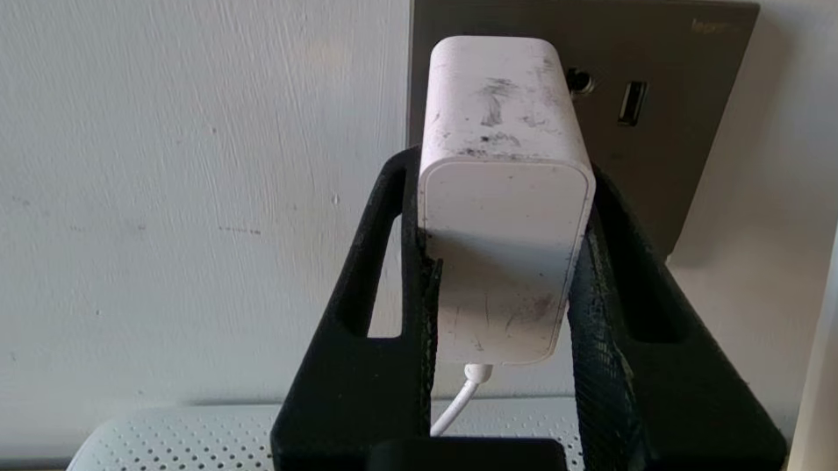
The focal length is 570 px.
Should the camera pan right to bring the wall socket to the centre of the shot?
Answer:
yes
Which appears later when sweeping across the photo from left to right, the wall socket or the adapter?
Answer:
the wall socket
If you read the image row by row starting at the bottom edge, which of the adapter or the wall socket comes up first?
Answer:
the adapter
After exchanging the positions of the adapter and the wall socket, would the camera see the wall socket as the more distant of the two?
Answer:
no
